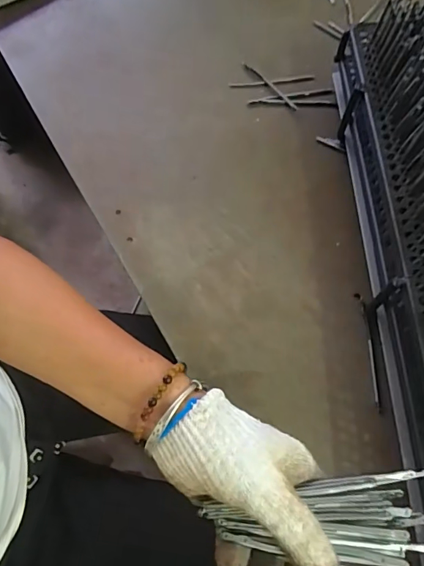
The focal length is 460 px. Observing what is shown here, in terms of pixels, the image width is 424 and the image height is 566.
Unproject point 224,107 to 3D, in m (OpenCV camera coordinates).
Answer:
(0.013, -0.216, 0.572)

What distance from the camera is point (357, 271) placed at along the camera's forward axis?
0.473 metres

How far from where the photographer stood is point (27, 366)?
1.089ft

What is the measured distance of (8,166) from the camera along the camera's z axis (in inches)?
46.79

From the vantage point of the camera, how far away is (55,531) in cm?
41.6

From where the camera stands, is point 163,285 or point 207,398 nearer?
point 207,398

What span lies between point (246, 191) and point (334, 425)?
0.851ft

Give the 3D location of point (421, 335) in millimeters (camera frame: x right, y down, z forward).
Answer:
(155, 40, 358)

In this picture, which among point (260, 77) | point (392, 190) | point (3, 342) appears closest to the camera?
point (3, 342)

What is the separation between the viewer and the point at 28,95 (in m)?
0.582

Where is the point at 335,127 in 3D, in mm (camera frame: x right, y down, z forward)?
(141, -180, 548)

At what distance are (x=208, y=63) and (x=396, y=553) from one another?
559 millimetres

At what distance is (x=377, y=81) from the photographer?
47.2 centimetres

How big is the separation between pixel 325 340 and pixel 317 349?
12 mm

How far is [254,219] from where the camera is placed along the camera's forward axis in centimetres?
50.1

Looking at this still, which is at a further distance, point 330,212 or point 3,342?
point 330,212

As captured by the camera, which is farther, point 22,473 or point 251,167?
point 251,167

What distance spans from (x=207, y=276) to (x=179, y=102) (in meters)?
0.247

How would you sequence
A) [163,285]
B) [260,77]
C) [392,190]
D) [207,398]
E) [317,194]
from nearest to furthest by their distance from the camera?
[207,398] → [392,190] → [163,285] → [317,194] → [260,77]

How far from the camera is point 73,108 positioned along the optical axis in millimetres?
570

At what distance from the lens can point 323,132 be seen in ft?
1.796

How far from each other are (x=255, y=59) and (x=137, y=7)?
0.198m

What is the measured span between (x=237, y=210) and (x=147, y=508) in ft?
1.050
